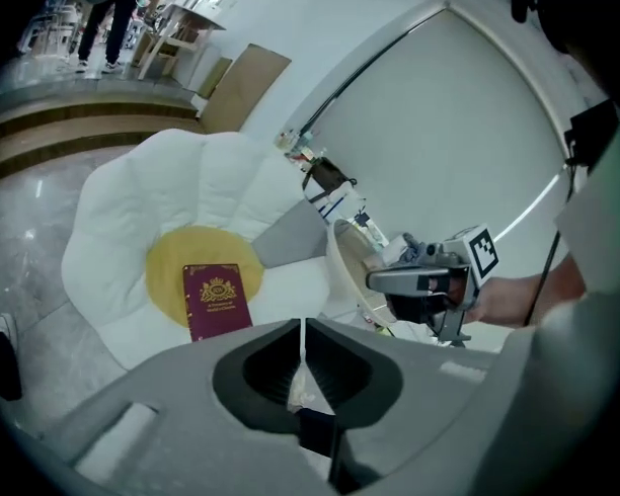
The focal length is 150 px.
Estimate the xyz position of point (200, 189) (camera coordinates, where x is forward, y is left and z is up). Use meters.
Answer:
(0.456, 0.392, 0.208)

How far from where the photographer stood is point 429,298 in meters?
0.17

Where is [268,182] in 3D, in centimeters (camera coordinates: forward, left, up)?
(58.4, 16.7, 26.8)

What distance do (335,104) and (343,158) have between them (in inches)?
18.74

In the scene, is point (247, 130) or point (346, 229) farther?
point (247, 130)

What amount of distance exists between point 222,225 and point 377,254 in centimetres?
96.6

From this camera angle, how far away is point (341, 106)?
956 millimetres

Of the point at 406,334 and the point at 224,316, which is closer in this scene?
the point at 224,316

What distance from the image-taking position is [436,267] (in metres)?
0.17

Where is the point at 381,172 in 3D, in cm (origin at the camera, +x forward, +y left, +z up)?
(104.2, -54.9, 57.8)

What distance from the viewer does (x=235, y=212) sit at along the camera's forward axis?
1.869 ft

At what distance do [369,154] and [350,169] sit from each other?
192 millimetres

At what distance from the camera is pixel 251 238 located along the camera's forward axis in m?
0.62

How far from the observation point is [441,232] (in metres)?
1.00

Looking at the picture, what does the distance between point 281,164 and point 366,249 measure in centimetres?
76.8

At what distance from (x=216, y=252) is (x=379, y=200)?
1153mm

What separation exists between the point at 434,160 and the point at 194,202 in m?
1.47

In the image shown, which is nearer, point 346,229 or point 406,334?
point 346,229

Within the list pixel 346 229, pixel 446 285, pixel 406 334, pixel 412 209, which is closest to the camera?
pixel 446 285

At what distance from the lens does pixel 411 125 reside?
820mm

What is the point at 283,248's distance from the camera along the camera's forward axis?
0.61 meters

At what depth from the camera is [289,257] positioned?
1.993 ft

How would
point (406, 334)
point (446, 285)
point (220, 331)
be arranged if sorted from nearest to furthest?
point (446, 285) → point (220, 331) → point (406, 334)
